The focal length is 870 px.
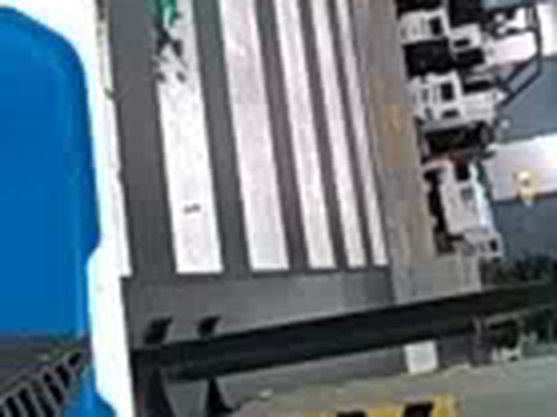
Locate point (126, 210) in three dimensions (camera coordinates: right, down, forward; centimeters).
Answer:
(-41.1, -0.2, 250.8)

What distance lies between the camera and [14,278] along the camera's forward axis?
50.3cm

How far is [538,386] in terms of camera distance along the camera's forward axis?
2.387 meters

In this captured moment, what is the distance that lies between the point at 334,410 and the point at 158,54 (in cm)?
125.3

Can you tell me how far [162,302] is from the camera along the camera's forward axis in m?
2.671

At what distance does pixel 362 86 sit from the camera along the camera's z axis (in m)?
6.937

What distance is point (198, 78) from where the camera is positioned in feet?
10.547

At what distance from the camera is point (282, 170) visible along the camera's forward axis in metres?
4.137

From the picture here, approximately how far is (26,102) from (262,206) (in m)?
3.268

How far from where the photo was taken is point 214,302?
3080 millimetres

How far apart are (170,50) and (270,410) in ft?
4.007

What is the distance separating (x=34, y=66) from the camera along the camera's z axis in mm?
497

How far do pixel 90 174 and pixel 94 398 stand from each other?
0.123 meters

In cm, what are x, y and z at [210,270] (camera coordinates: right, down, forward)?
(-22.0, 20.4, 308.5)

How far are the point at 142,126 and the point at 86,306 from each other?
7.323 ft

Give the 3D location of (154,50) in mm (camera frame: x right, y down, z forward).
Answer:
(-395, -518, 2863)

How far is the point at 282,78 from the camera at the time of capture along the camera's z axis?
4.370 meters

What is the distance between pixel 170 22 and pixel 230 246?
84.9 cm
